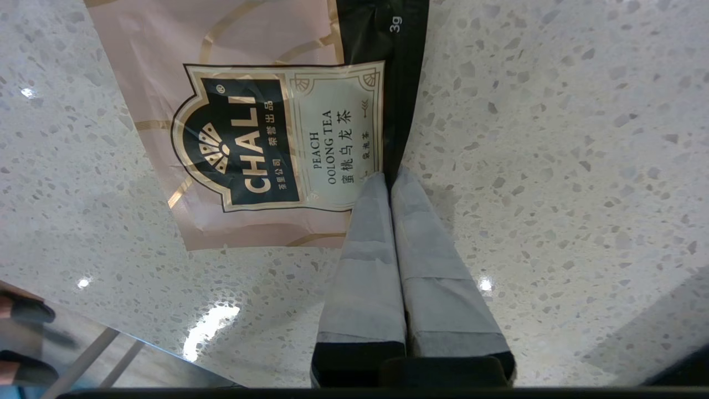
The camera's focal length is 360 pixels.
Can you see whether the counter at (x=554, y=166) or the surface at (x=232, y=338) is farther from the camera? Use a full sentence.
Of the counter at (x=554, y=166) and the surface at (x=232, y=338), the camera is farther from the surface at (x=232, y=338).
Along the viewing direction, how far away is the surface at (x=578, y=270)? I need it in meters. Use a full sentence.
Seen from the camera, the surface at (x=578, y=270) lies at a depth of 0.114 m.
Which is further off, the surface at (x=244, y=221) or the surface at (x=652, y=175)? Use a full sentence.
Of the surface at (x=244, y=221) and the surface at (x=652, y=175), the one farther from the camera is the surface at (x=244, y=221).
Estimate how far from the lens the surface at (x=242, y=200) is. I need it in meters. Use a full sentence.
Relative to the camera, the surface at (x=242, y=200) sits at a depth of 0.123 m.
